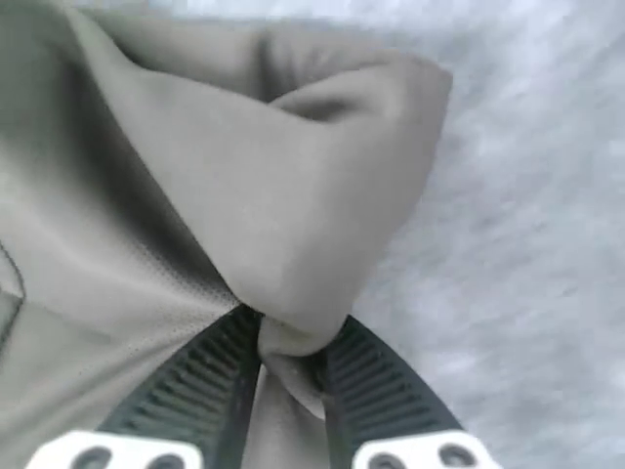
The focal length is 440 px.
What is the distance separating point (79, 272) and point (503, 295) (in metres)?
0.134

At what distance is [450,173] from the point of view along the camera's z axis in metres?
0.130

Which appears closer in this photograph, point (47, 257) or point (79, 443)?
point (79, 443)

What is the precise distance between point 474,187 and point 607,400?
3.85 inches

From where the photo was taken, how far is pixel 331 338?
0.119m

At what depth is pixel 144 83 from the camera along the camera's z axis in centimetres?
12.1

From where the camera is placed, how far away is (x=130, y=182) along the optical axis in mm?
133

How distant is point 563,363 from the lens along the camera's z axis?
15.3 cm

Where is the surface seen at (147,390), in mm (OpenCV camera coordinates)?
(-34, 30, 87)

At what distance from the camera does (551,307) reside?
14.6 centimetres

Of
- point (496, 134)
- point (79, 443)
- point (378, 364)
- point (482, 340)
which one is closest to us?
point (79, 443)

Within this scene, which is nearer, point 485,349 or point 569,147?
point 569,147

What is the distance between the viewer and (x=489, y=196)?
132 millimetres

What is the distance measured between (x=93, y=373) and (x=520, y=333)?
0.142 meters

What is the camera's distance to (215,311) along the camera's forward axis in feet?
0.454

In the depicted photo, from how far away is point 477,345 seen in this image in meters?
0.151

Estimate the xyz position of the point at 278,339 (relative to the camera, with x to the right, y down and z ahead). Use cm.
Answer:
(-1.2, 2.8, 11.8)

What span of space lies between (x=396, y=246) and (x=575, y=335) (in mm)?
70

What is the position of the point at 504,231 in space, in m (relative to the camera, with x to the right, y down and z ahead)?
(0.056, -0.001, 0.136)

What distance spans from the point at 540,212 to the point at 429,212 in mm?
34

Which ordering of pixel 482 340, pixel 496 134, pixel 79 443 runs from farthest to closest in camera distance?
pixel 482 340 → pixel 496 134 → pixel 79 443

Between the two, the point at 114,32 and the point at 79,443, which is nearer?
the point at 79,443

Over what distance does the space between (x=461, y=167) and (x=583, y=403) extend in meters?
0.101
